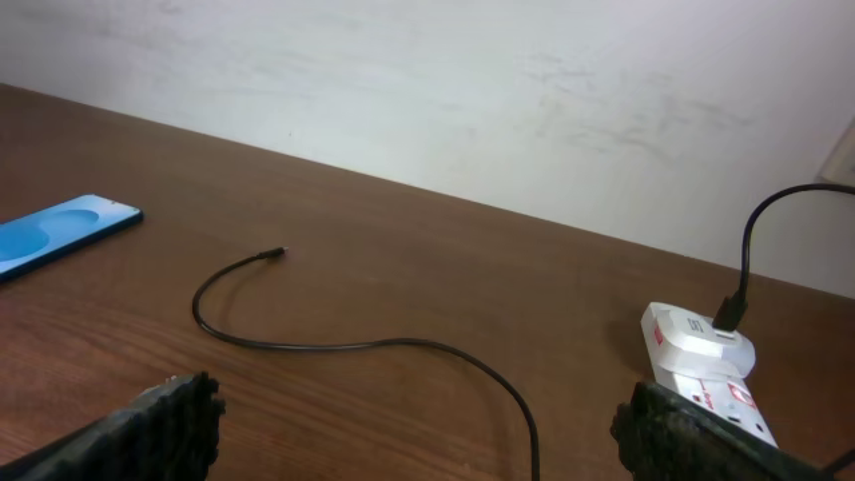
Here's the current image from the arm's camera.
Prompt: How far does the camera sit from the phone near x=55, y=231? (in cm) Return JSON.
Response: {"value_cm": 38.9}

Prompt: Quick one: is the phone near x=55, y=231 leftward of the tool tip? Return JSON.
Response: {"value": true}

